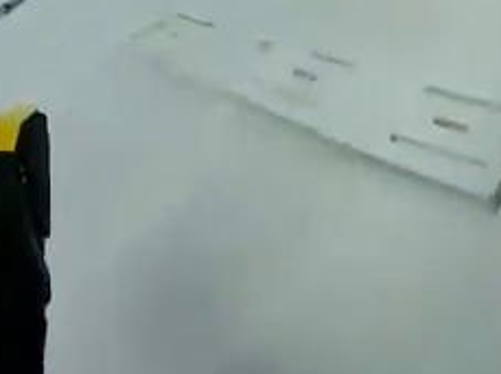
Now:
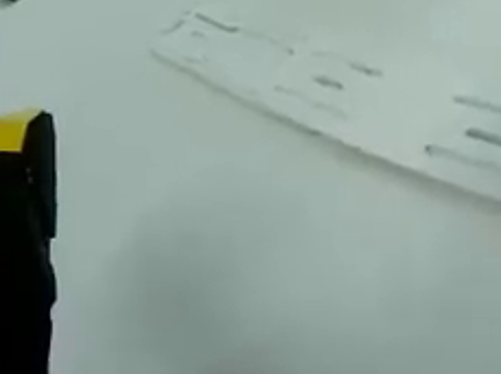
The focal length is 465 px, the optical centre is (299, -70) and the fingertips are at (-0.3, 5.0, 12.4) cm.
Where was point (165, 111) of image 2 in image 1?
[146, 106]
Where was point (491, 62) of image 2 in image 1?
[457, 51]
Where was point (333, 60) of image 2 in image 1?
[305, 54]
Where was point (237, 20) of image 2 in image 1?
[213, 18]
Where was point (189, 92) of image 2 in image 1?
[168, 88]
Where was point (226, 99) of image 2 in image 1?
[207, 97]
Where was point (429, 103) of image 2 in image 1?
[398, 94]
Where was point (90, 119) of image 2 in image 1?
[83, 121]
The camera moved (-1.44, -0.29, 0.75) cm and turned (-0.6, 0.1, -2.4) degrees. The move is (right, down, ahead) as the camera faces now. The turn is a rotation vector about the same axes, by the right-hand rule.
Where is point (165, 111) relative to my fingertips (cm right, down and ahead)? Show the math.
Match in image 1: (146, 106)
Lens distortion: too large to triangulate
Depth by eye ≈ 18.0 cm
Right of the camera ≈ -5.7 cm
Down from the camera ≈ 7.6 cm
Offset = (right, down, depth) - fingertips = (-5.7, 7.6, 18.0) - (-0.3, 5.0, 12.4) = (-5.4, 2.6, 5.6) cm
Would the fingertips close on that exact spot? no
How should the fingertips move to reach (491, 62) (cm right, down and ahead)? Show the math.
Match in image 1: (457, 51)
Lens distortion: too large to triangulate
Depth by eye ≈ 16.5 cm
Right of the camera ≈ 7.5 cm
Down from the camera ≈ 5.1 cm
Offset = (right, down, depth) - fingertips = (7.5, 5.1, 16.5) - (-0.3, 5.0, 12.4) = (7.8, 0.1, 4.1) cm
Would the fingertips close on that exact spot? no
